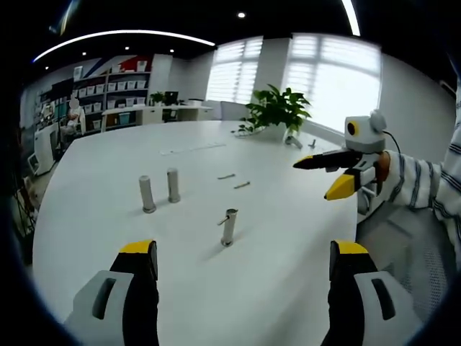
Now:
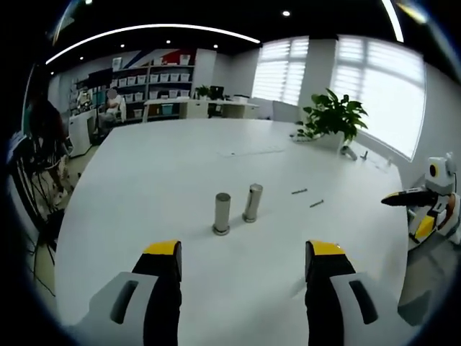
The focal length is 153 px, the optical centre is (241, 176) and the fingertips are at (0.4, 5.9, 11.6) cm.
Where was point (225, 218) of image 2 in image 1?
[149, 198]
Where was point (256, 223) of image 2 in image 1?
[180, 202]
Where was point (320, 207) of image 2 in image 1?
[245, 188]
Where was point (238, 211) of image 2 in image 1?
[166, 195]
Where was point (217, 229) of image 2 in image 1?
[145, 208]
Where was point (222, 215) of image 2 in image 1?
[145, 194]
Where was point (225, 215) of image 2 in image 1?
[148, 194]
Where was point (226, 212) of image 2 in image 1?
[148, 192]
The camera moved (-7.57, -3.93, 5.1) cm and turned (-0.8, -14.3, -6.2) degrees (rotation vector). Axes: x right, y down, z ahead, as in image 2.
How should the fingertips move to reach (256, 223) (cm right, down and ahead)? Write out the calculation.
In image 1: (180, 202)
Lens distortion: too large to triangulate
Depth by eye ≈ 24.4 cm
Right of the camera ≈ 2.6 cm
Down from the camera ≈ 7.6 cm
Offset = (right, down, depth) − fingertips = (2.6, 7.6, 24.4) − (0.4, 5.9, 11.6) = (2.2, 1.7, 12.8) cm
Between the fingers? no
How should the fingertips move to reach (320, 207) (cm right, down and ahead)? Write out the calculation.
In image 1: (245, 188)
Lens distortion: too large to triangulate
Depth by eye ≈ 30.1 cm
Right of the camera ≈ 17.4 cm
Down from the camera ≈ 6.7 cm
Offset = (right, down, depth) − fingertips = (17.4, 6.7, 30.1) − (0.4, 5.9, 11.6) = (17.0, 0.8, 18.5) cm
Between the fingers? no
